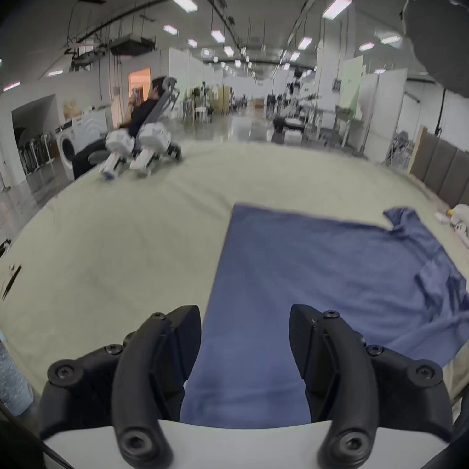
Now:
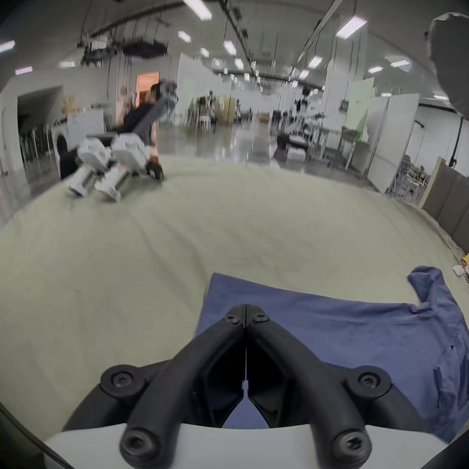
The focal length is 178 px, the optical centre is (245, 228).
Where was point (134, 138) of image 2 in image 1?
[159, 126]
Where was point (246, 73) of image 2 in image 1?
[237, 60]
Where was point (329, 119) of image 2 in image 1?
[323, 99]
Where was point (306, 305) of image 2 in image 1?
[292, 217]
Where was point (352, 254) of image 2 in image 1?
[328, 195]
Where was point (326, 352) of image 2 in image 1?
[307, 240]
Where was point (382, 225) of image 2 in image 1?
[359, 181]
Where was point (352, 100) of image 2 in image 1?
[344, 79]
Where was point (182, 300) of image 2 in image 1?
[216, 217]
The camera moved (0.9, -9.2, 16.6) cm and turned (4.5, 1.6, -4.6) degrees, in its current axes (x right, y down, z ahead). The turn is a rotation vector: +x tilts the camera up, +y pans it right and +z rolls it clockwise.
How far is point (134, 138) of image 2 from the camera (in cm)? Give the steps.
Match in image 1: (159, 126)
Lens distortion: too large to triangulate
Depth ≈ 39.7 cm
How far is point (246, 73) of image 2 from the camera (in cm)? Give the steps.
Match in image 1: (237, 60)
Lens distortion: too large to triangulate
Depth ≈ 475.3 cm
